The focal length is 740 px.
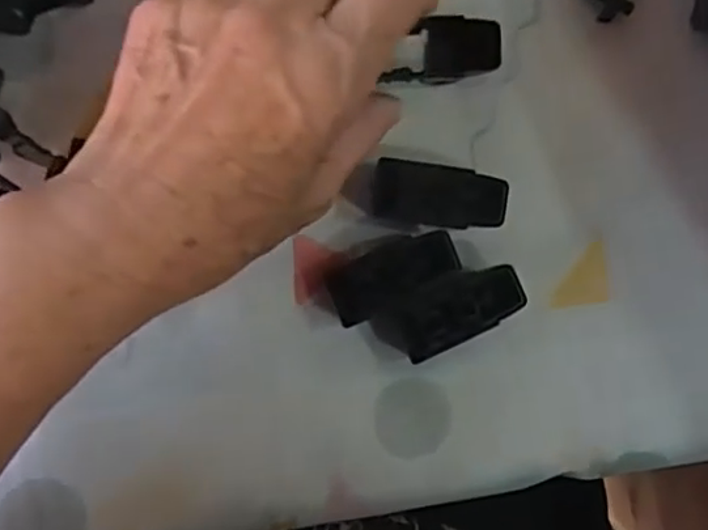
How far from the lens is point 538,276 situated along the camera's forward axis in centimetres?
29.9

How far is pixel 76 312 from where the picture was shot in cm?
20.4

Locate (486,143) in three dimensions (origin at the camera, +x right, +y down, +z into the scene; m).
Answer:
(0.053, -0.049, 0.297)

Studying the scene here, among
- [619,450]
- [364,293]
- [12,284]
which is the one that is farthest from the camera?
[619,450]

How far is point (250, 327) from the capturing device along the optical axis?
0.289 meters

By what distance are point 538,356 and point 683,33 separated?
0.145 metres

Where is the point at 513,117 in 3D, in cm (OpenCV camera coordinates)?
(6.4, -6.0, 29.7)

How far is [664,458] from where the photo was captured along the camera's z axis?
0.311 m

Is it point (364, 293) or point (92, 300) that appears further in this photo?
point (364, 293)

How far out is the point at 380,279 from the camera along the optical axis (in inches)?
10.94

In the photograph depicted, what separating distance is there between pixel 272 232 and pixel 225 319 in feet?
0.229

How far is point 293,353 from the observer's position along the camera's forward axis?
291mm

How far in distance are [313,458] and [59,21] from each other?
0.193m

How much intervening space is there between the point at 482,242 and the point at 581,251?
0.041 m

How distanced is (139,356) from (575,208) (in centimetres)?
18.2

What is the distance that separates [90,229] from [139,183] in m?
0.019

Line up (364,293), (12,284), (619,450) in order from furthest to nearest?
(619,450), (364,293), (12,284)

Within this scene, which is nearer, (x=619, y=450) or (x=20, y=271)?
(x=20, y=271)

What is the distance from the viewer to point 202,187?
0.691 ft

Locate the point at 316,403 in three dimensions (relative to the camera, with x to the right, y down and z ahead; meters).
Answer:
(-0.015, 0.055, 0.292)

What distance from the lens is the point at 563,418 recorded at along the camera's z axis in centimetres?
30.3

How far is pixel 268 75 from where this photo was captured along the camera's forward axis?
0.207 metres

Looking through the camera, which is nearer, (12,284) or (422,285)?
(12,284)
